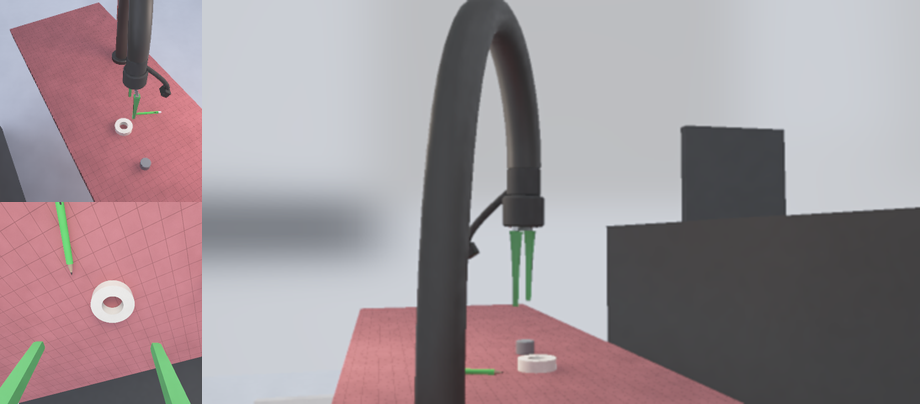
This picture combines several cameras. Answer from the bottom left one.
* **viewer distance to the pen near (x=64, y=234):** 0.161 m.
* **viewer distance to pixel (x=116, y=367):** 0.309 m.
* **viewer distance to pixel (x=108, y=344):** 0.270 m.
